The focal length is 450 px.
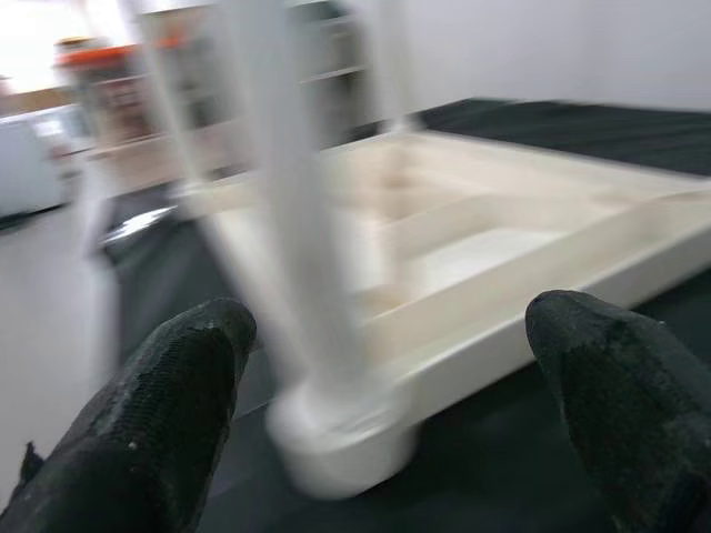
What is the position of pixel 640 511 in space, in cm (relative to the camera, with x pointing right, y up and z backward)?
(4.0, -3.5, -6.4)

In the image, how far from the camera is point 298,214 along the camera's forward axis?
0.142m

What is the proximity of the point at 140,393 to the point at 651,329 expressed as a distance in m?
0.078

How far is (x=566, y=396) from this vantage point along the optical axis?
0.082 meters

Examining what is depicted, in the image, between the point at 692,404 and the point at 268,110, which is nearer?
the point at 692,404

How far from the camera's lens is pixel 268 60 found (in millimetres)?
127

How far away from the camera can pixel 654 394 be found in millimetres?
64

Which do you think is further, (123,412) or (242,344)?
(242,344)

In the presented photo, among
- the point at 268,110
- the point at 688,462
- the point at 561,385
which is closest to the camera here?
the point at 688,462

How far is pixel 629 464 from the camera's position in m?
0.067

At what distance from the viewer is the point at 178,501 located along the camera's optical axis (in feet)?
0.208

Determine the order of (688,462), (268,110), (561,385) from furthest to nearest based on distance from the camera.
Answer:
(268,110), (561,385), (688,462)

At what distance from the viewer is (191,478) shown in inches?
2.64

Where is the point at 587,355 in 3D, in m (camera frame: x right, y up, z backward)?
(0.038, -0.015, -0.076)

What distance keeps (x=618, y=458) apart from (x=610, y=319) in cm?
2.2

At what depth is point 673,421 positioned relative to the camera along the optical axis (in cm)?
6.1

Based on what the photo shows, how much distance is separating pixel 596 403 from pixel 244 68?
0.118 meters

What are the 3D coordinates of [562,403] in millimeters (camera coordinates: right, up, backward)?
(37, -25, -83)

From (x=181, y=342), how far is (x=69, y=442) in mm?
21

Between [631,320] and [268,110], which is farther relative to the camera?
[268,110]

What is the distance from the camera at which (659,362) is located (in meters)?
0.065

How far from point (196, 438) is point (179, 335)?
0.66 inches
